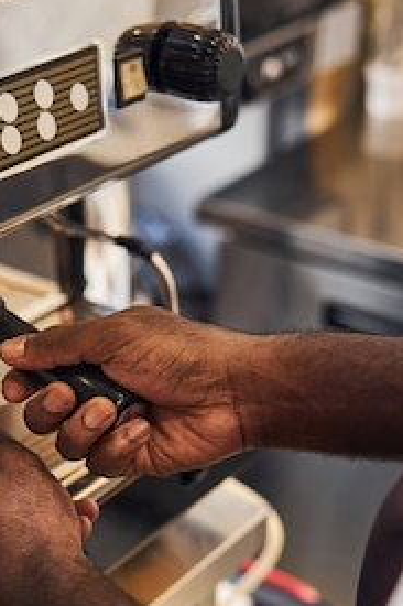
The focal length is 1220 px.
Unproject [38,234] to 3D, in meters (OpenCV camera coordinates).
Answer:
(-0.17, -0.07, 1.28)

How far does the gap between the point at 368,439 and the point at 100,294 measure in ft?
0.89

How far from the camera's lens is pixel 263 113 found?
1827mm

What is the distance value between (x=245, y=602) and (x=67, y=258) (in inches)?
28.1

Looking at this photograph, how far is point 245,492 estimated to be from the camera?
3.16 ft

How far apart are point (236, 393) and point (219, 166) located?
1.10 m

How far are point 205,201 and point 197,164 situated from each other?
139mm

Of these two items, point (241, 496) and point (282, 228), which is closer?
point (241, 496)

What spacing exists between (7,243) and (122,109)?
369mm

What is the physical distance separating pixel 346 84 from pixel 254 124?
10.1 inches

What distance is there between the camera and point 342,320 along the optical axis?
5.47 feet

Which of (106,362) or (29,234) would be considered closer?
(106,362)

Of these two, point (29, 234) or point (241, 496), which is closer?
point (241, 496)

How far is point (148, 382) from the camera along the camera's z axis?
775mm

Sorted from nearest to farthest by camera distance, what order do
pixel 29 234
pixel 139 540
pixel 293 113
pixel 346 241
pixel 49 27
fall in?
pixel 49 27
pixel 139 540
pixel 29 234
pixel 346 241
pixel 293 113

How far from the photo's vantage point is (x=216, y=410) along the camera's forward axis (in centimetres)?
78

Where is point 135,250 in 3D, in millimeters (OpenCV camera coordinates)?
(-46, -37, 858)

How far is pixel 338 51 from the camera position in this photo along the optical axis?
195cm

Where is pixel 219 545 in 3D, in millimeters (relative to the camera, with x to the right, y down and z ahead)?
(13, 178, 889)

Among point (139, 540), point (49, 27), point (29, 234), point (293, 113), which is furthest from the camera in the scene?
point (293, 113)

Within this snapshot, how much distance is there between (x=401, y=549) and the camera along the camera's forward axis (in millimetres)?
579

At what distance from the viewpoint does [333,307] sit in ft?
5.44

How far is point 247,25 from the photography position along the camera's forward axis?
1705mm
